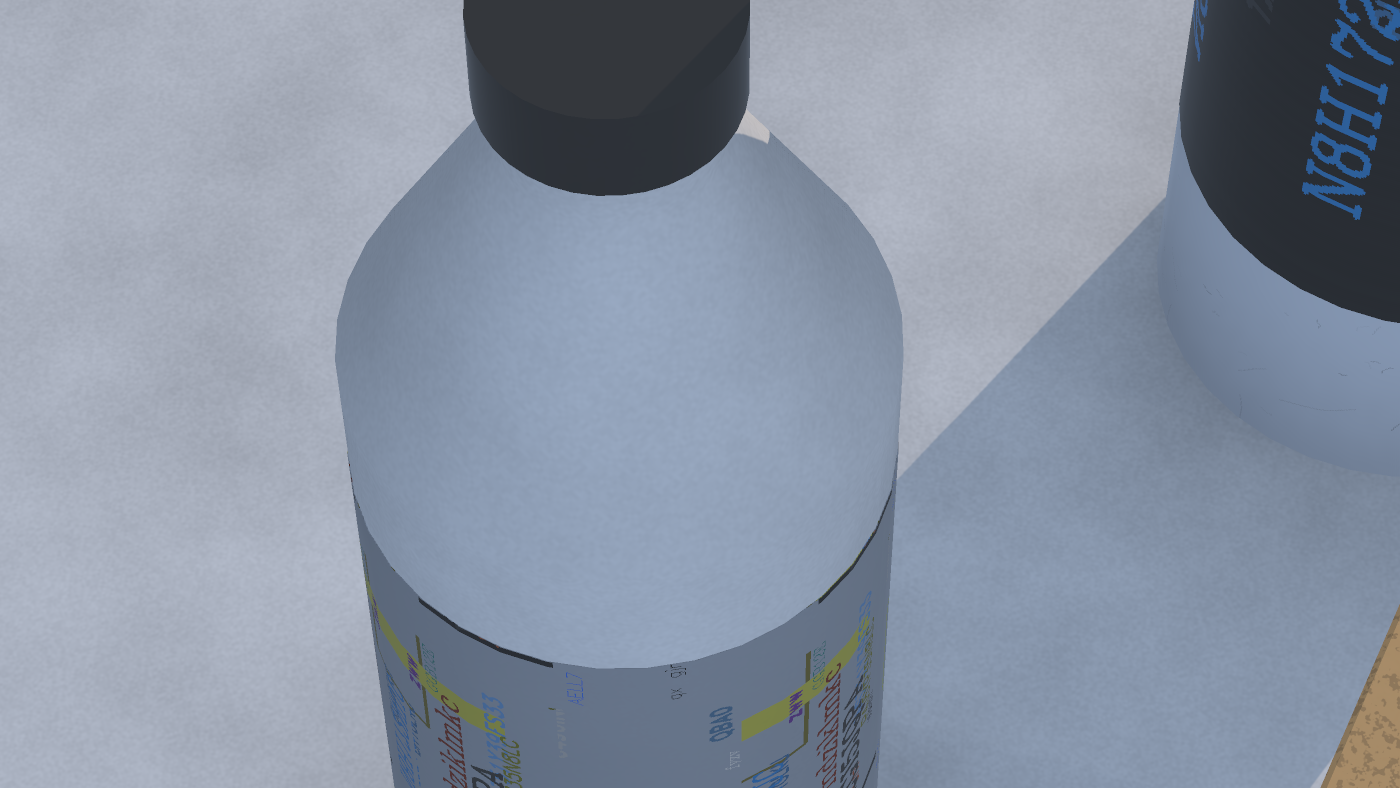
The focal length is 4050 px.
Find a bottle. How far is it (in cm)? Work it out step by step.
Position in the image: (623, 425)
Edges: (340, 394), (900, 394)
Size in the image = 900 − 340 = 560 px
True size ≈ 6.4 cm
Distance from the camera = focal length × true size / size in the image = 4050 × 6.4 / 560 = 46.3 cm
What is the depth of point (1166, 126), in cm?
66.4
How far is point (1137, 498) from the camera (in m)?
0.623
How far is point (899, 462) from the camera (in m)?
0.627
